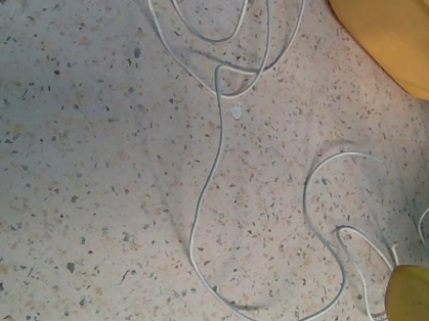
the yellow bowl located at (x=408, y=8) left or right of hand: Right.
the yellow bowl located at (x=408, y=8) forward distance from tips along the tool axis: 6.6in.
